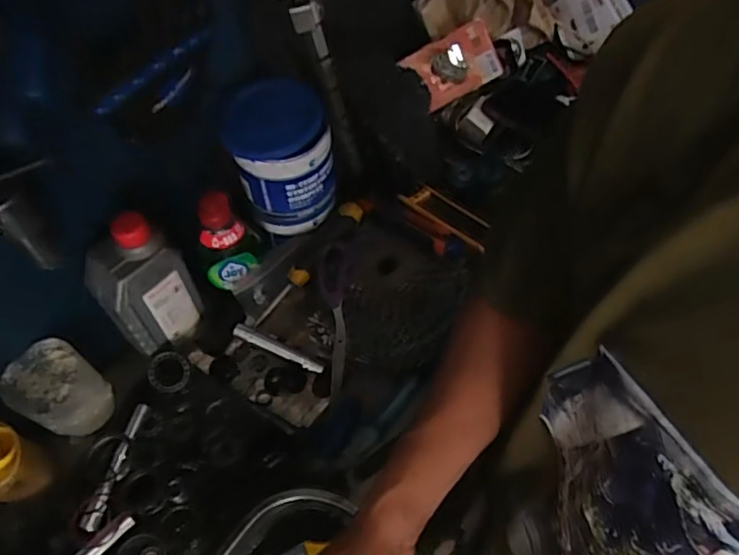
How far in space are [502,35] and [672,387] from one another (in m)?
0.658

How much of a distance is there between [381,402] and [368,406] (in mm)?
15

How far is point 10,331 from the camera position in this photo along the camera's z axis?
20.98 inches

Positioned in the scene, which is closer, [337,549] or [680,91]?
[680,91]

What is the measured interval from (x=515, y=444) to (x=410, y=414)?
0.564 feet

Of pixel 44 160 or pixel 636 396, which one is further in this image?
pixel 44 160

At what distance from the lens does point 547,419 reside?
1.115 ft

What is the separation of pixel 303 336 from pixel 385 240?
139 millimetres

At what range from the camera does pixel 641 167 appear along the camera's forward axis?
23.7 cm

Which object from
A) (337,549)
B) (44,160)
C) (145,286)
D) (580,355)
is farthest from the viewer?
(145,286)

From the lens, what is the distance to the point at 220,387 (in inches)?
24.40

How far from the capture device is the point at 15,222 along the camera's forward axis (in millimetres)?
452

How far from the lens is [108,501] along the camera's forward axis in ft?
1.749

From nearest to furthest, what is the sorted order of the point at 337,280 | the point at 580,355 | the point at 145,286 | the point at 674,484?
the point at 674,484 → the point at 580,355 → the point at 145,286 → the point at 337,280

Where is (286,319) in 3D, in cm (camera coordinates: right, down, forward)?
(-9.4, 5.0, 66.1)

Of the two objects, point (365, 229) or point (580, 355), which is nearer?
point (580, 355)

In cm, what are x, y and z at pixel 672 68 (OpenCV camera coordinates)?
(11.3, -7.7, 22.2)

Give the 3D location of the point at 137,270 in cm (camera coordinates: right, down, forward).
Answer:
(-20.7, -0.4, 53.0)

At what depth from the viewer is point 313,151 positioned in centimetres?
57.6

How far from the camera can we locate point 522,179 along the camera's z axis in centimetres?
69.9

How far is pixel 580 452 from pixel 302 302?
406 millimetres

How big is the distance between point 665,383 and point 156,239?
45.2 centimetres

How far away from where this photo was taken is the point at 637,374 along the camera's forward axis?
0.792ft
